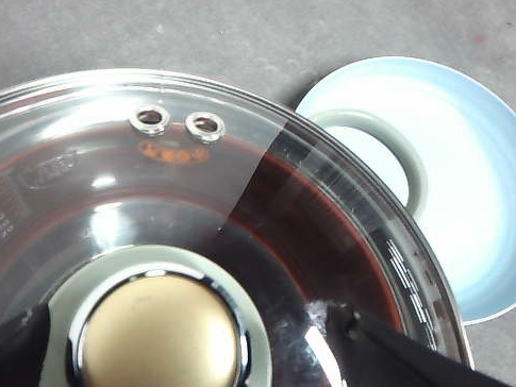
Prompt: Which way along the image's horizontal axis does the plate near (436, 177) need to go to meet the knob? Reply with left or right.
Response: left

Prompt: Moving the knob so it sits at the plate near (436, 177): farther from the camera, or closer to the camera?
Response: farther

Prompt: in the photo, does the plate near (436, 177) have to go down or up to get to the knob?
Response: down

